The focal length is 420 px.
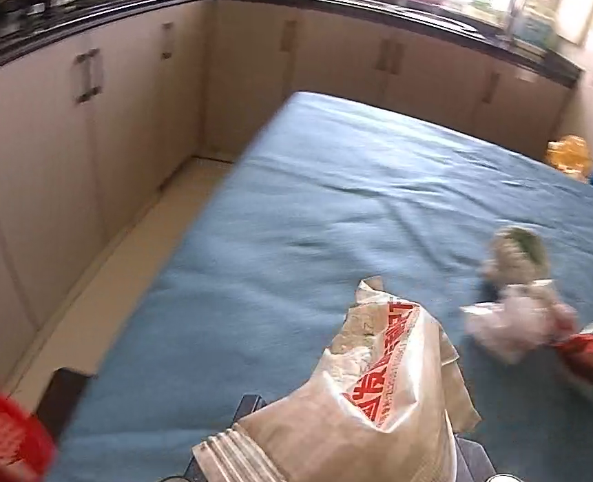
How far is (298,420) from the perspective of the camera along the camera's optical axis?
0.08 m

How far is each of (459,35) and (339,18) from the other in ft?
1.46

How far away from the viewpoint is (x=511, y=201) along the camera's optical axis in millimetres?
472

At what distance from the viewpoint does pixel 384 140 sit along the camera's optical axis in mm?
537

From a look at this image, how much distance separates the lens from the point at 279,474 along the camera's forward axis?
0.232 ft

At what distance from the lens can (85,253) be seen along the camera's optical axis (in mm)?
1174

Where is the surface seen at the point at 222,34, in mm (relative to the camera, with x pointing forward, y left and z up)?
(1558, 311, 840)

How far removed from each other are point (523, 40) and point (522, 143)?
59.8cm

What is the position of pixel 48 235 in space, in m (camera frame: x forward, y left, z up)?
(0.974, 0.650, 0.034)

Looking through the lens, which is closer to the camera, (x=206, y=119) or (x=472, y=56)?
(x=472, y=56)

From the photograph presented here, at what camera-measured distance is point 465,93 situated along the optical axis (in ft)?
4.82

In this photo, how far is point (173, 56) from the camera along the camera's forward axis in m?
1.36

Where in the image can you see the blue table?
(330,224)

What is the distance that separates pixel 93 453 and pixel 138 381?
50 millimetres

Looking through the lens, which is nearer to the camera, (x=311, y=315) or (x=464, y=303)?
(x=311, y=315)

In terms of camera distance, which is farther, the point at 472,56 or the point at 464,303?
the point at 472,56

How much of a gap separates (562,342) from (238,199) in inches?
11.46

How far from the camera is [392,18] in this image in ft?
4.54
